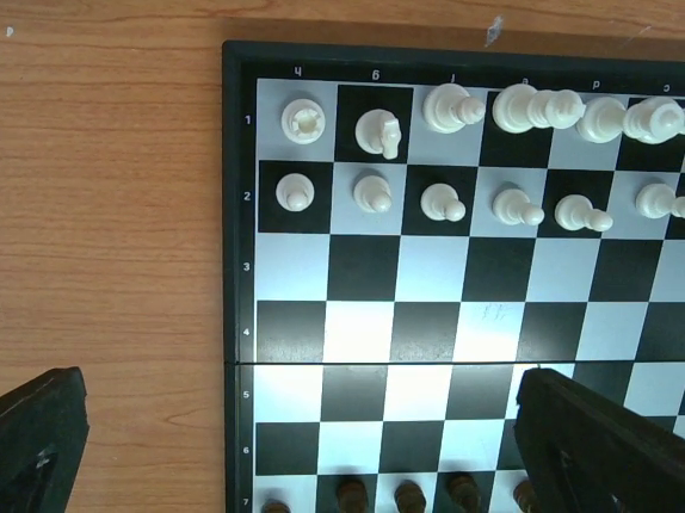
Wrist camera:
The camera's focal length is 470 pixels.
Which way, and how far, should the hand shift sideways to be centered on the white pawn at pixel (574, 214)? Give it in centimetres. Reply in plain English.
It comes to 12 cm right.
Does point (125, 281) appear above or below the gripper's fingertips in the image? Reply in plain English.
Point (125, 281) appears above the gripper's fingertips in the image.
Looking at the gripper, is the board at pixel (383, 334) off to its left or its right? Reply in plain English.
Right!
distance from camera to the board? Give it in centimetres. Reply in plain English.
That's 22 cm.
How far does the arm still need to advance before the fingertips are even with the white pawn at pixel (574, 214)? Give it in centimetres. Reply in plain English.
Around 11 cm to go.
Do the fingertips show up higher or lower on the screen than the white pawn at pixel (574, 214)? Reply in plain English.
The fingertips are lower in the shot.
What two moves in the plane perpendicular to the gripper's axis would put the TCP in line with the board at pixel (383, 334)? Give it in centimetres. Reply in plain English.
Move the gripper 4 cm right and 7 cm down.
